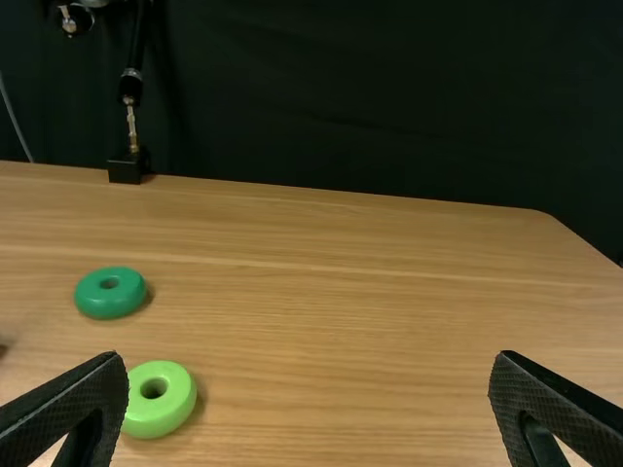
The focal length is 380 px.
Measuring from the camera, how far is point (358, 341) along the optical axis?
0.34 meters

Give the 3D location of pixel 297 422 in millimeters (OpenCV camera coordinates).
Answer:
(-6, 130, 261)

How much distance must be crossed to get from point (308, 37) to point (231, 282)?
0.44 meters

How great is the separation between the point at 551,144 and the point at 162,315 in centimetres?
70.8

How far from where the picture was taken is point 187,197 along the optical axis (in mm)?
550

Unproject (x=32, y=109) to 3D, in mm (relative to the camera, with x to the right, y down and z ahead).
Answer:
(-472, -218, 646)

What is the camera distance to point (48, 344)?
0.961 feet

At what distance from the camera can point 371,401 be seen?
11.14 inches

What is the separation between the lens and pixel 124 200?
51.8 cm

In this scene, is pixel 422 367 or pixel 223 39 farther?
pixel 223 39

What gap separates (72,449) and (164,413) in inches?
6.70

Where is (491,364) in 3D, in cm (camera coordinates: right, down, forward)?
(16.3, 11.4, 33.0)

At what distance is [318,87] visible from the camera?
0.64 metres

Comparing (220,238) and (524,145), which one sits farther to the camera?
(524,145)

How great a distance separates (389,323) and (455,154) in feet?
1.47

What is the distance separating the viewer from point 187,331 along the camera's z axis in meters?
0.32

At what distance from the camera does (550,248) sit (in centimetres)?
54.1

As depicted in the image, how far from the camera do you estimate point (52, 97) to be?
2.087 ft

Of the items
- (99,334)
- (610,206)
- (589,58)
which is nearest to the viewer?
(99,334)

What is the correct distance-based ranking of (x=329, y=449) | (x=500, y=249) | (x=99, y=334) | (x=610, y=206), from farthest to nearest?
(x=610, y=206)
(x=500, y=249)
(x=99, y=334)
(x=329, y=449)

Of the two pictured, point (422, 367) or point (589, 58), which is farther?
point (589, 58)

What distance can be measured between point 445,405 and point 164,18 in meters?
0.67

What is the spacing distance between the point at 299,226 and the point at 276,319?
18.5 cm
